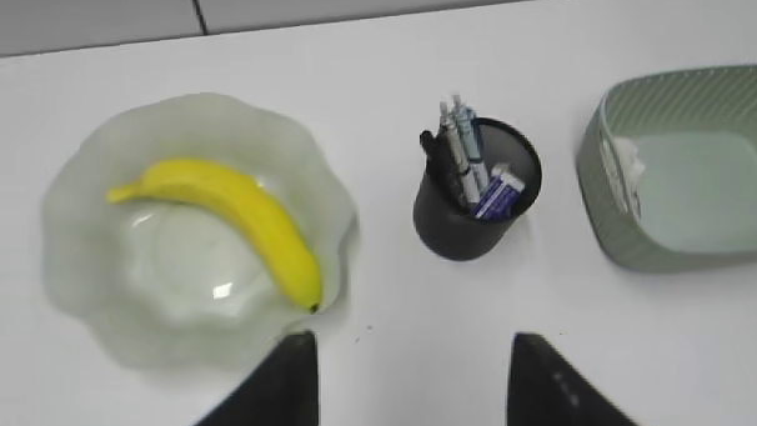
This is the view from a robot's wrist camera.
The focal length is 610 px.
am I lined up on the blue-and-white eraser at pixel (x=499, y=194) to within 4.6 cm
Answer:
no
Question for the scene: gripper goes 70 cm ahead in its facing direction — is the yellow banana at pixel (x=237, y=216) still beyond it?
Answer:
no
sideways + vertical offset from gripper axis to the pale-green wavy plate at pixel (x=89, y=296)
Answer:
22 cm to the left, 14 cm down
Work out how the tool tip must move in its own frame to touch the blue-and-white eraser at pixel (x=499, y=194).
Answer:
7 cm to the right, 7 cm down, 32 cm forward
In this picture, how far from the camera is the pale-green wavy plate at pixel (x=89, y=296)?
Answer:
44 cm
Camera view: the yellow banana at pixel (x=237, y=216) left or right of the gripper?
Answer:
left
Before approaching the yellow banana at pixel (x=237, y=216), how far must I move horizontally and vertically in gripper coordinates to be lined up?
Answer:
13 cm to the left, 10 cm down
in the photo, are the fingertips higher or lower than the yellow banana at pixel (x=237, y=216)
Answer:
lower
